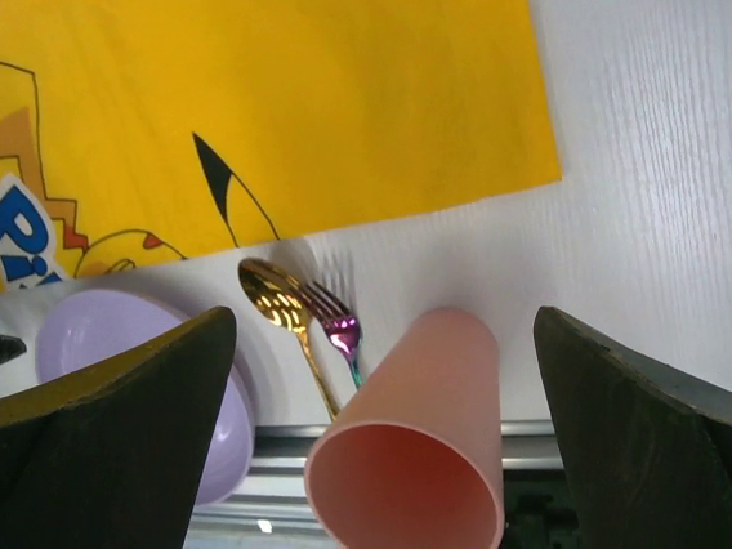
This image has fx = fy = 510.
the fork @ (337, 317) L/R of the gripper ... left
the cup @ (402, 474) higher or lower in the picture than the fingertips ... lower
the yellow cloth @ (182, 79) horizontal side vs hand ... left
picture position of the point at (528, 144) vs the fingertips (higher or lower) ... higher
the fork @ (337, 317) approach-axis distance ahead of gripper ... 0.097 meters
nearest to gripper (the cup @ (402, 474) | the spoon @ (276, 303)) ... the cup
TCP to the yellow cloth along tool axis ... 0.200 meters
